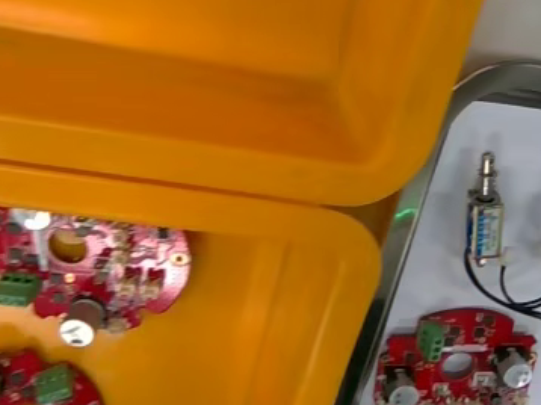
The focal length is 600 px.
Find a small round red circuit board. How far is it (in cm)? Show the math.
Location: (451, 372)
Edges: (376, 378), (532, 366)
Apparent size = sqrt((532 - 376)^2 + (378 - 366)^2) = 156 px
Actual size: about 8.2 cm
Depth = focal length * actual size / apparent size = 600 * 8.2 / 156 = 31.5 cm
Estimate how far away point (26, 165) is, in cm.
18.2
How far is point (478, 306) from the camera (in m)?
0.32
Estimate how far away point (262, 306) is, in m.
0.30
